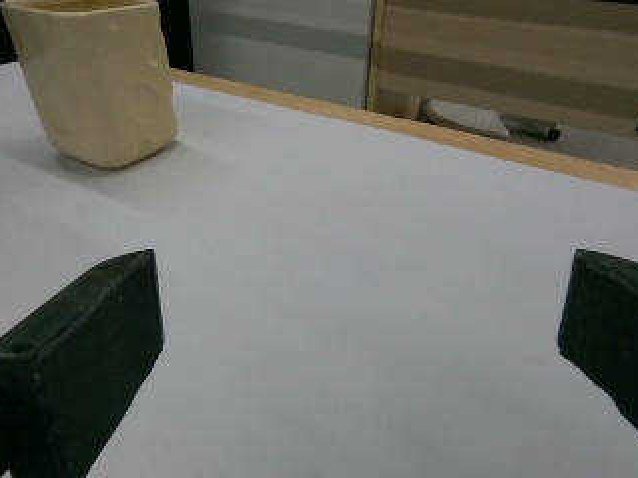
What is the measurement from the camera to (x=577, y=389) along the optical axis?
0.19m

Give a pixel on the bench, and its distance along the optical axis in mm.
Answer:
[349,277], 242 mm

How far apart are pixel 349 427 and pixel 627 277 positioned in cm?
12.5

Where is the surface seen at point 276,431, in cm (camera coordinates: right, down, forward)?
(-1.7, 7.4, 16.7)

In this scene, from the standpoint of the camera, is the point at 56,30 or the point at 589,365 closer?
the point at 589,365

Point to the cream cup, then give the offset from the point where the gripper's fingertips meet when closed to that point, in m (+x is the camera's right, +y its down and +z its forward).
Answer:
(94, 80), offset (-0.158, -0.113, 0.173)

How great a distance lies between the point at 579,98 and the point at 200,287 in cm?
134.8

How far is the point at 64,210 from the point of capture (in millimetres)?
285

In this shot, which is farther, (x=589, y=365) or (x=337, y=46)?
(x=337, y=46)

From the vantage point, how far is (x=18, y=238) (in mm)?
260

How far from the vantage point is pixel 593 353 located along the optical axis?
0.08 meters

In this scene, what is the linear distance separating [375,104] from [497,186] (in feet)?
4.24

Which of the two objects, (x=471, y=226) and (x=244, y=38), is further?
(x=244, y=38)

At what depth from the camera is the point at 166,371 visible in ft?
0.61

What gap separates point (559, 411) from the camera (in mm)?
178

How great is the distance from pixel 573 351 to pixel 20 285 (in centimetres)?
25.1

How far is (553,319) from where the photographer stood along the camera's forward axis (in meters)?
0.22

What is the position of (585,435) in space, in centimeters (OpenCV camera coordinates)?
(10.6, 7.8, 17.0)

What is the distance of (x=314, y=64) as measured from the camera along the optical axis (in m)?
1.53
